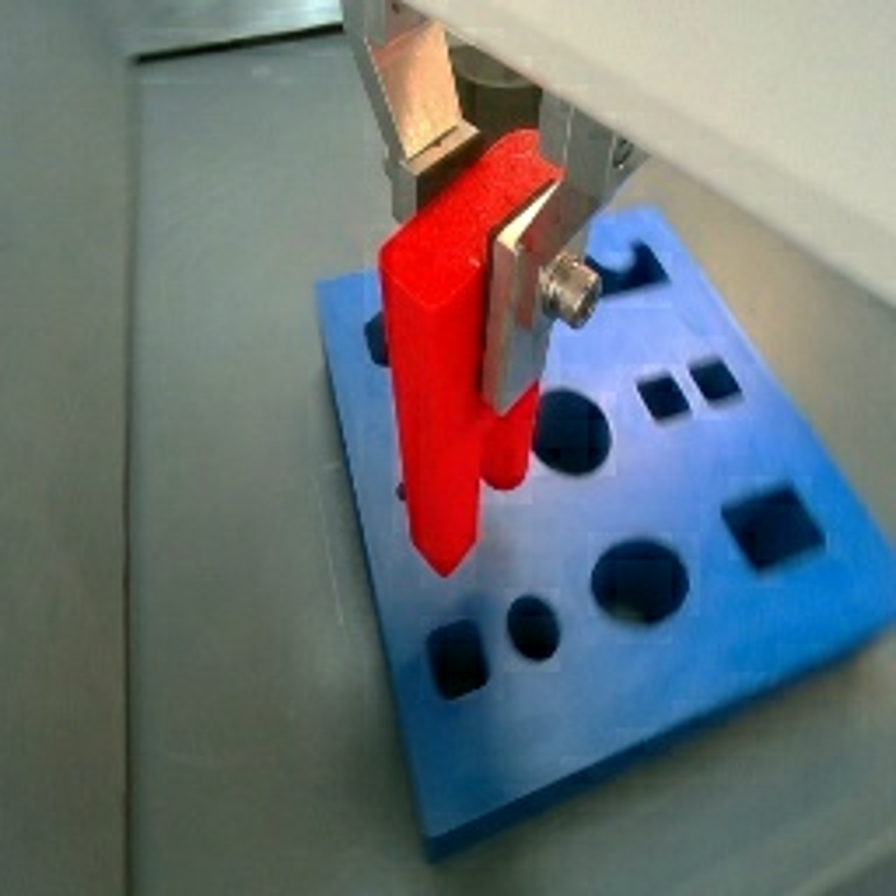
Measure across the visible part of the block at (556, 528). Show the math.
Real span ~ 22.7 cm
Opposite edges: (372, 571), (832, 465)
Span in pixels = sqrt((832 - 372)**2 + (571 - 465)**2) = 472 px
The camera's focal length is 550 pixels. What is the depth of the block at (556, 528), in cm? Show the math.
Distance = focal length * real span / span in pixels = 550 * 22.7 / 472 = 26.5 cm
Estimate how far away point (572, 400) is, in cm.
29.1
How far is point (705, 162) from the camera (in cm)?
6.7
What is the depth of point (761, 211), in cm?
6.5
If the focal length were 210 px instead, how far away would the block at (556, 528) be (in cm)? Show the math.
Distance = focal length * real span / span in pixels = 210 * 22.7 / 472 = 10.1 cm
